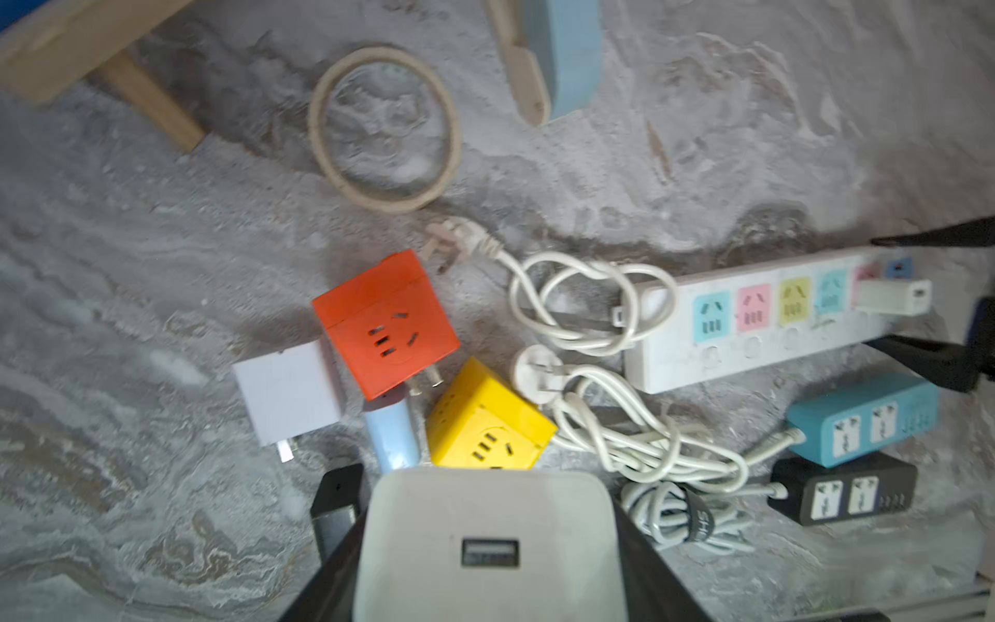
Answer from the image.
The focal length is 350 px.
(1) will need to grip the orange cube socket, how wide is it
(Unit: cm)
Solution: 5.7cm.
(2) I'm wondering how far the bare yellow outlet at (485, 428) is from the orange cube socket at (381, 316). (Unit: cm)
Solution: 8.6cm.
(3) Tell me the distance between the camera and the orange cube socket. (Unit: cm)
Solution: 18.6cm.
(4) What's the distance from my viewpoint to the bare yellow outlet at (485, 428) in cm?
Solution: 20.9cm.
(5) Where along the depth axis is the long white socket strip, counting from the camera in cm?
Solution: 28.5cm.
